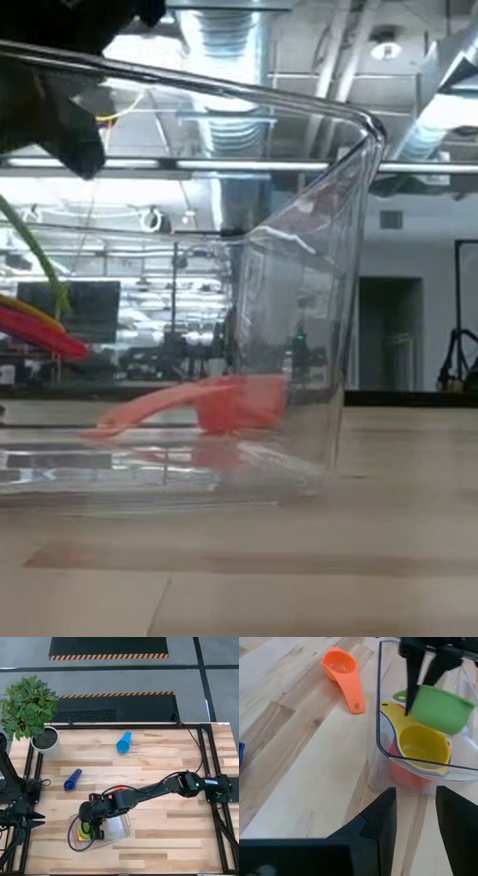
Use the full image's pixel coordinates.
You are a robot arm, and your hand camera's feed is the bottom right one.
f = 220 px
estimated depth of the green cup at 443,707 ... 22.6 centimeters
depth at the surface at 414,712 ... 24.1 centimeters
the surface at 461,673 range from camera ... 53.8 centimeters
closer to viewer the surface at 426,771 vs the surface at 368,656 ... The surface at 426,771
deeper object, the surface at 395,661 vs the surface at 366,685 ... The surface at 395,661
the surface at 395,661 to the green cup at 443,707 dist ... 32.0 centimeters
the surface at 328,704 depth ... 37.8 centimeters
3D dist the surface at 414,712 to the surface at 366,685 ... 21.0 centimeters
